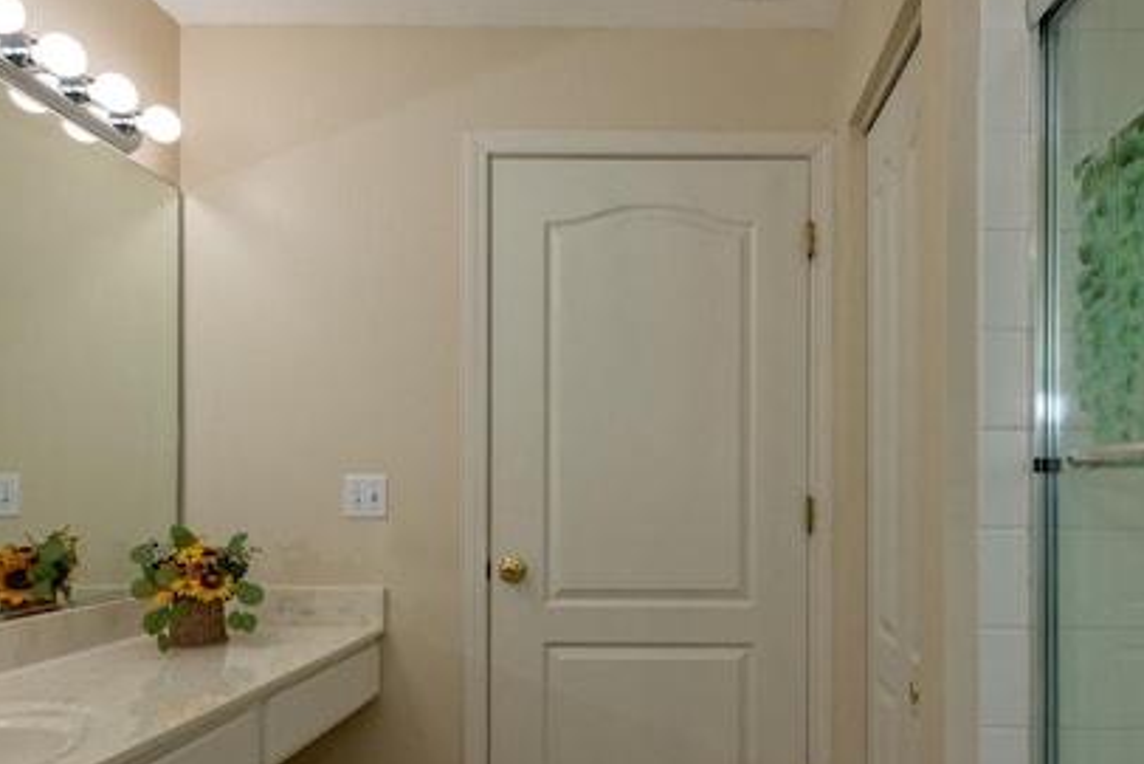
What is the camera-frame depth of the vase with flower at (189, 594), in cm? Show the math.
Edge pixels: (131, 588), (263, 588)
True span parallel to the image plane ≈ 30.3 cm
Span in pixels = 263 - 131 = 132 px
Focal length ≈ 920 px
Depth = focal length · true span / span in pixels = 920 · 30.3 / 132 = 211.2 cm
